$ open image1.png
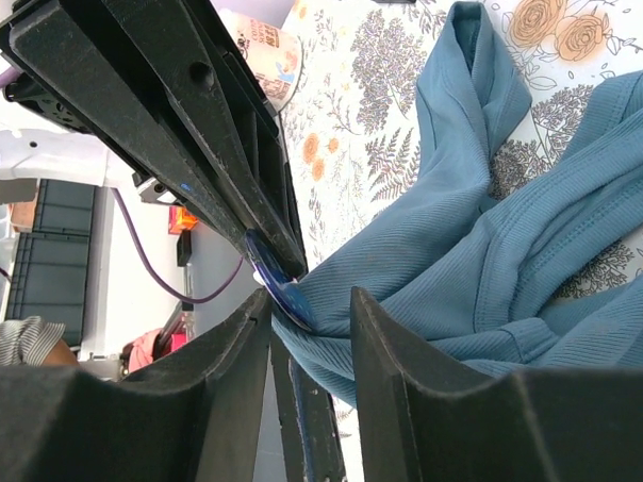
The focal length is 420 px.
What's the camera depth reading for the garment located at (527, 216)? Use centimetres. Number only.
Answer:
22.5
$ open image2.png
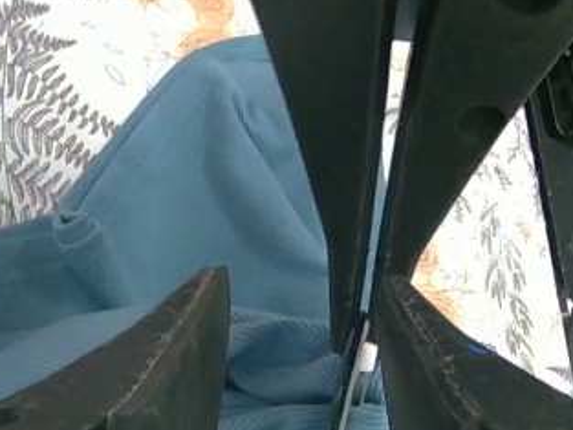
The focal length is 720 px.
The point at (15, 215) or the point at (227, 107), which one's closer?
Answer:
point at (15, 215)
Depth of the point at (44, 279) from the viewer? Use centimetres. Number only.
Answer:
27.0
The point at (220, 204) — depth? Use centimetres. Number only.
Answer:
31.8
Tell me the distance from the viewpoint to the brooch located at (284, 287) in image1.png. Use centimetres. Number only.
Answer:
15.0
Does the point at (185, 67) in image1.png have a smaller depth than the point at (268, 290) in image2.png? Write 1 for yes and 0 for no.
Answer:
1
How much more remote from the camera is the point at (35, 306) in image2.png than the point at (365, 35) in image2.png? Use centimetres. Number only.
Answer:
16.1
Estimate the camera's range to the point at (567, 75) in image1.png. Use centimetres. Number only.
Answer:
26.0
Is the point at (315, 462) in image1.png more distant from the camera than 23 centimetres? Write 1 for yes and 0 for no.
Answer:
1
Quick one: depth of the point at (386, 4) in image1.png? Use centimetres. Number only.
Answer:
42.9
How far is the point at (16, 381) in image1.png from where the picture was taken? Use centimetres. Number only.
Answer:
3.3
